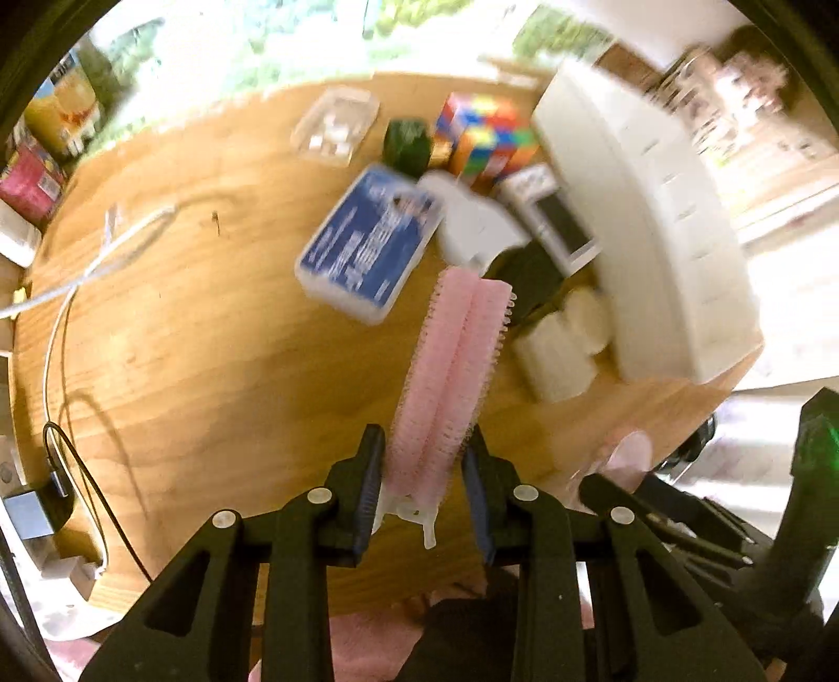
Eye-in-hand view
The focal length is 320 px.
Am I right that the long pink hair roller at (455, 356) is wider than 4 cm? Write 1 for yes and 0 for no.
0
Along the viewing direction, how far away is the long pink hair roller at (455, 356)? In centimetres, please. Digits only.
10.3
